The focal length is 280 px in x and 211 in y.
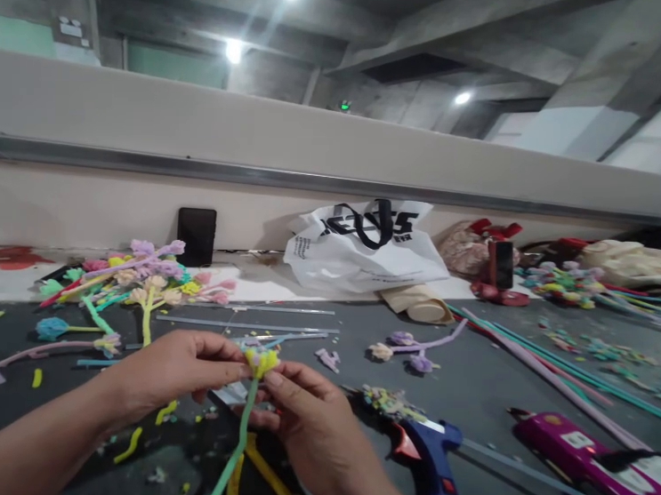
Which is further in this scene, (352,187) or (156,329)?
(352,187)

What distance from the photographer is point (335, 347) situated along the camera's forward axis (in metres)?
0.445

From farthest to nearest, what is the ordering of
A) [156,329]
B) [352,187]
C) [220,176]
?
[352,187], [220,176], [156,329]

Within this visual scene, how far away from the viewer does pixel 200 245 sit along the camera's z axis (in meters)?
0.543

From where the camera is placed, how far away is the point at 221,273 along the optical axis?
1.798 feet

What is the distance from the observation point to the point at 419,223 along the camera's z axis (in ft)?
2.221

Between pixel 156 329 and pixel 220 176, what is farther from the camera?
pixel 220 176

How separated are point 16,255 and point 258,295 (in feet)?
1.594

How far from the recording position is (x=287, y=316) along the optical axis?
0.483 m

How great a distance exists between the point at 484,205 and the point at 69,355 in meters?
0.978

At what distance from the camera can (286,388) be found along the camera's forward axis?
22.2 centimetres

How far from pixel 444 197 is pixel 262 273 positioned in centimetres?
49.2

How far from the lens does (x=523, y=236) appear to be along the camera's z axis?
122.5cm

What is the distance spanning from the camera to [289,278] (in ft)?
2.021

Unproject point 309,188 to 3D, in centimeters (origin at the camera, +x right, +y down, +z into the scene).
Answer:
(-4.8, -15.7, 58.6)

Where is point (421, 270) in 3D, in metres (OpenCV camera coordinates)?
(0.172, 0.065, 0.654)

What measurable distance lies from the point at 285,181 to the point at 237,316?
0.351 m

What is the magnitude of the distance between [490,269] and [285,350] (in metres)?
0.682

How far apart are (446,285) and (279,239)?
0.457 meters

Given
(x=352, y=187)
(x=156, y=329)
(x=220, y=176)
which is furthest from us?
(x=352, y=187)

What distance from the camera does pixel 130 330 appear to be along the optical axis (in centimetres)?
32.7

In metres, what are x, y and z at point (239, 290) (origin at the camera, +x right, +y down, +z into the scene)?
(-0.172, 0.110, 0.507)
